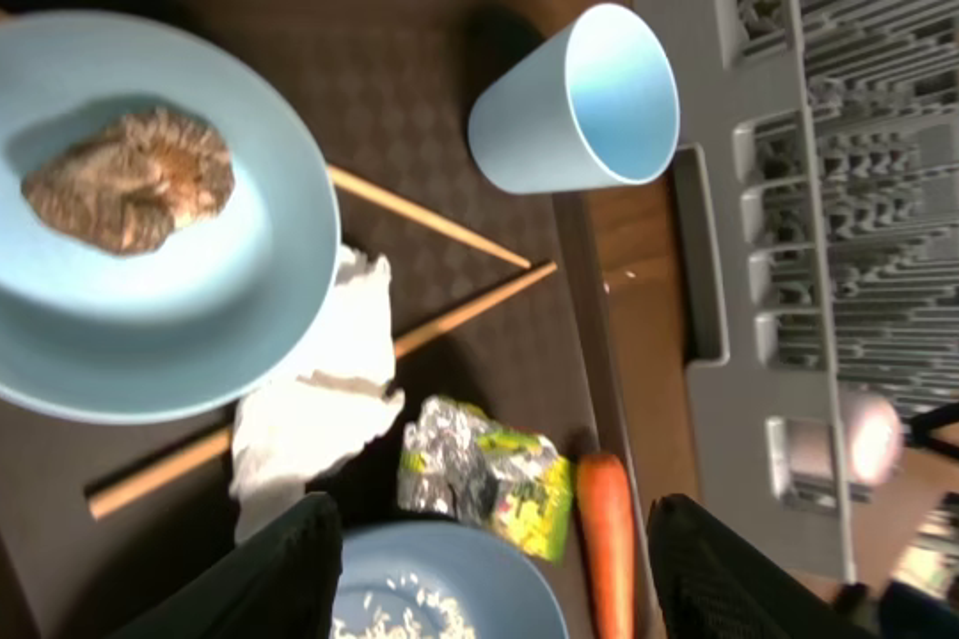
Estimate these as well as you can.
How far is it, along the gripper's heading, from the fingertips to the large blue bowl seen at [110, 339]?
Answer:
Around 0.103m.
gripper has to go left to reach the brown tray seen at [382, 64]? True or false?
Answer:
True.
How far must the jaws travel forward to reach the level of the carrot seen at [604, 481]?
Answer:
Around 0.185m.
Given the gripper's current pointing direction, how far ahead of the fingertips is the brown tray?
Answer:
Around 0.226m.
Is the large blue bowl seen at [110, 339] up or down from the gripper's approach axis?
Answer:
Down.
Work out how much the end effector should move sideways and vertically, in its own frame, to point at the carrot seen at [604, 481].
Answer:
Right 0.060m, then down 0.155m.
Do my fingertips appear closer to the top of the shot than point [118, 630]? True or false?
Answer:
True.
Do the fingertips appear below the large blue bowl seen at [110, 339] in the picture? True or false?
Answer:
True.
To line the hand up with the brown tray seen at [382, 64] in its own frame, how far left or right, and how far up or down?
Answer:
Left 0.055m, then up 0.061m.
